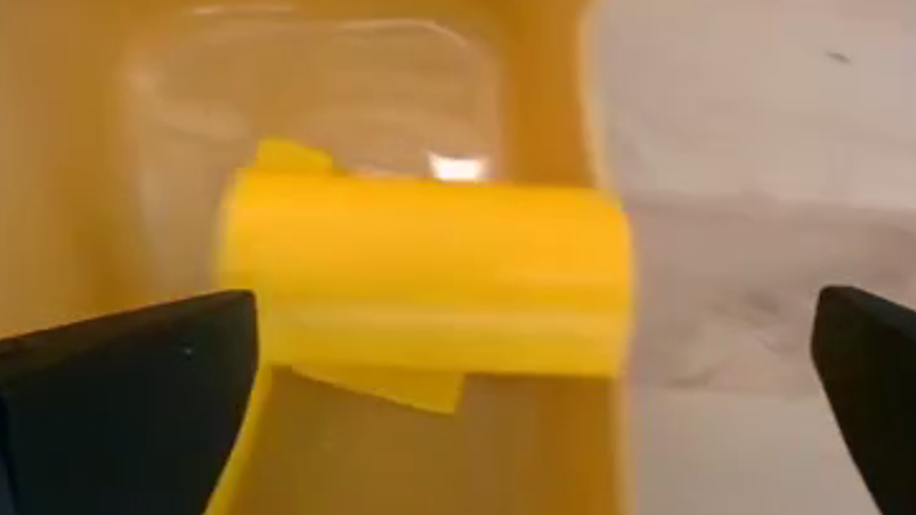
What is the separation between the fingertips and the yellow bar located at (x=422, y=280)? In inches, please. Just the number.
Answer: 1.2
